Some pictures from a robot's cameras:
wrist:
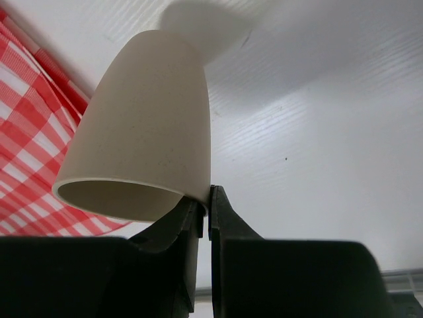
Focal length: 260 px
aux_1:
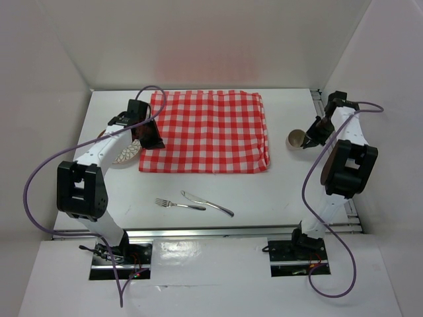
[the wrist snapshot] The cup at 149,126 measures 6.6 cm across.
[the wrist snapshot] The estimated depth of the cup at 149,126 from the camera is 11.5 cm.
